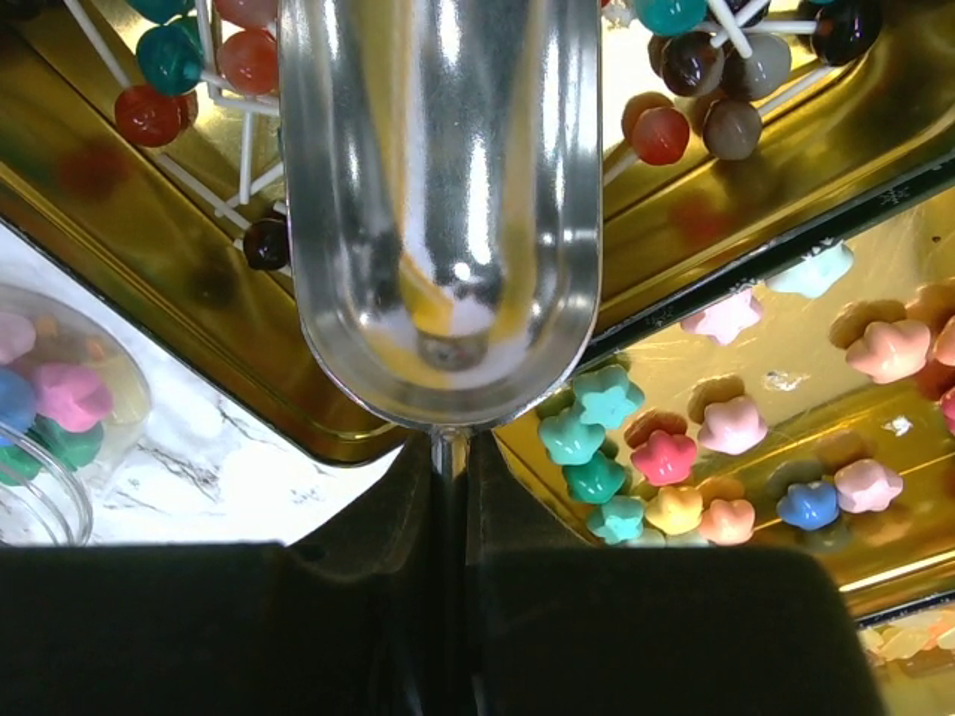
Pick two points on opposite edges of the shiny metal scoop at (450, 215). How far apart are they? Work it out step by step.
Physical span ≈ 6.0 cm
Edges: (290, 215), (602, 215)
Span in the image = 602 - 290 = 312 px
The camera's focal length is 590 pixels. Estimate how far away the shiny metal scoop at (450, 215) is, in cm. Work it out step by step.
Depth = focal length × physical span / span in the image = 590 × 6.0 / 312 = 11.3 cm
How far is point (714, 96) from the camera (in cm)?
14.7
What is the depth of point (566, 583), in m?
0.033
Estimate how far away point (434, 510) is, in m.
0.093
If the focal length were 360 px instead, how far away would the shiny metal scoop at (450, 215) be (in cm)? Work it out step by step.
Depth = focal length × physical span / span in the image = 360 × 6.0 / 312 = 6.9 cm
